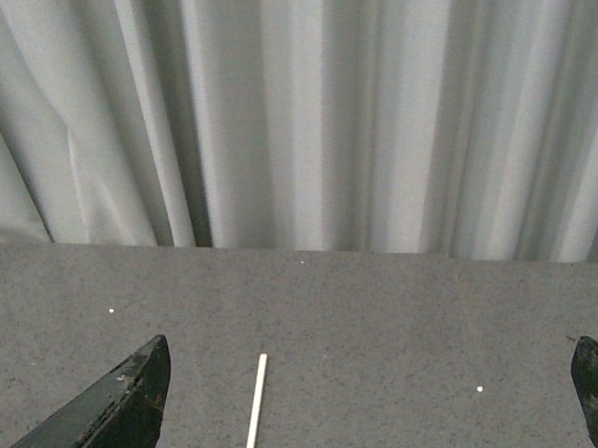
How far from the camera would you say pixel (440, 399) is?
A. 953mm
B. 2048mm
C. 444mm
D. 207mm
C
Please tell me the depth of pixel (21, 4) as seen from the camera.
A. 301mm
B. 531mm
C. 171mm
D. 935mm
B
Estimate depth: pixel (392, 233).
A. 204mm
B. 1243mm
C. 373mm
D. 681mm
D
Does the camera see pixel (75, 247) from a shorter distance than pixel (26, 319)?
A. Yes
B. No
B
